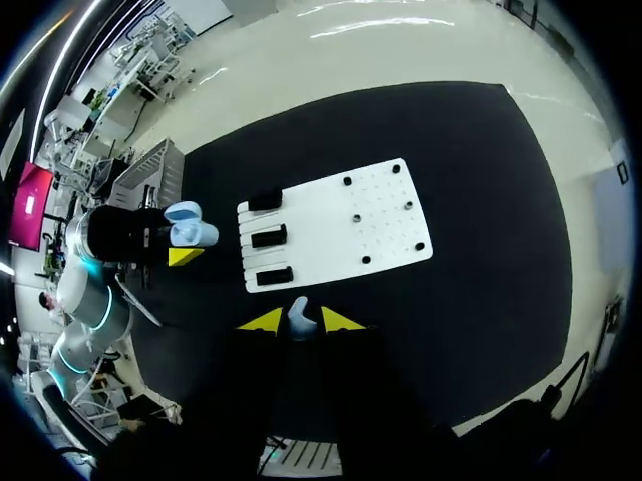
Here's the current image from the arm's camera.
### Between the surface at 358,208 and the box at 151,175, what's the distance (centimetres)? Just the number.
59.7

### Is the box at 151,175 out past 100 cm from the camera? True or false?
false

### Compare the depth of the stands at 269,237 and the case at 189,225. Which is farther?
stands

